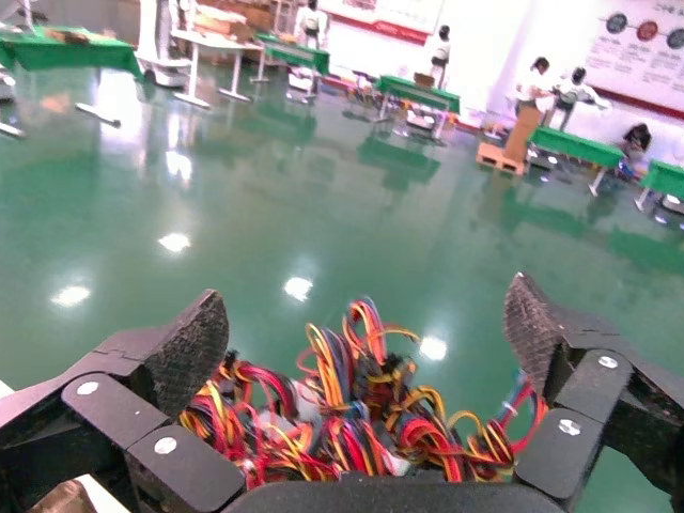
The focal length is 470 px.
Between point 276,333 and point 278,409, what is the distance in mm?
1773

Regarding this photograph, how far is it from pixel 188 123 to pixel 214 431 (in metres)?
4.47

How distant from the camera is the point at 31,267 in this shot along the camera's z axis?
2.13 metres

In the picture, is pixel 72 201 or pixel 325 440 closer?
pixel 325 440

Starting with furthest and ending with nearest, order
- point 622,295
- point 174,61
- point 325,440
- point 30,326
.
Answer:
point 174,61
point 622,295
point 30,326
point 325,440

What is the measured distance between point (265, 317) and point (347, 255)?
0.86 m

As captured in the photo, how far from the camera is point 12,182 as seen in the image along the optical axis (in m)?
2.75

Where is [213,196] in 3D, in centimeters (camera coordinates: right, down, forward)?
(-89.4, -41.8, 322.2)

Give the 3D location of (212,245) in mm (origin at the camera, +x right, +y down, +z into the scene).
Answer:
(-750, -64, 2678)

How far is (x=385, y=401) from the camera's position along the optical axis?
378 mm

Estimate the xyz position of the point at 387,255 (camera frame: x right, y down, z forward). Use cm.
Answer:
(29.7, -0.2, 308.5)

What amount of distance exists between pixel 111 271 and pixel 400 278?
63.67 inches

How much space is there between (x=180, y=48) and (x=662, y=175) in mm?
5961

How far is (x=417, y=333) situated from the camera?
244.5 cm

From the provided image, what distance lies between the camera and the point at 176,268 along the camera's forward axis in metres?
2.39

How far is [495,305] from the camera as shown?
9.438 ft

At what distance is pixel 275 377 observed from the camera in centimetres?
43.8

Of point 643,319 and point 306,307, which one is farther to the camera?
point 643,319

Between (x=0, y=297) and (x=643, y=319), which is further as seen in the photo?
(x=643, y=319)

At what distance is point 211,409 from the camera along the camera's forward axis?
38.3cm

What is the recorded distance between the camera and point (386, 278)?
2.85m

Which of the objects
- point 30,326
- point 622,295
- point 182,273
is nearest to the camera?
point 30,326

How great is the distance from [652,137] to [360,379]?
774.3cm
